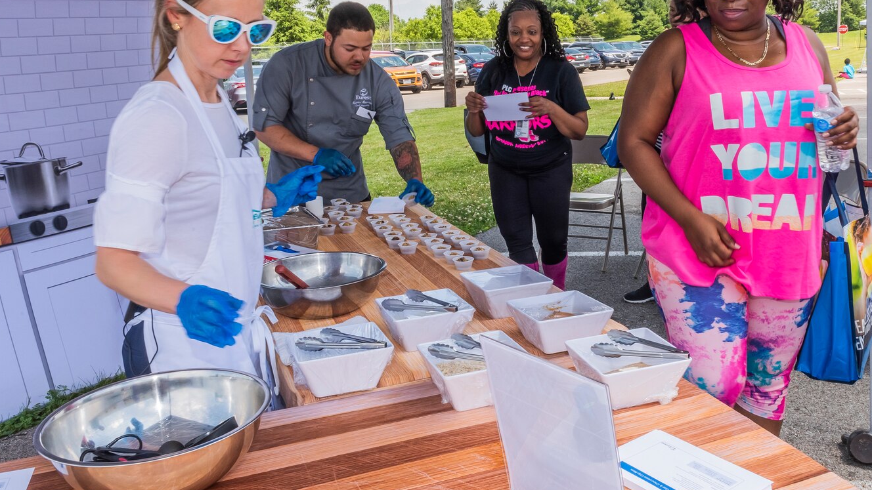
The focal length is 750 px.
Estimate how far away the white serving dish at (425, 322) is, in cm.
206.2
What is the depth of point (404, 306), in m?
2.162
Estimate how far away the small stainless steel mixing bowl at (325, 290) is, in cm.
238.3
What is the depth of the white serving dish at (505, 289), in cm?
232.0
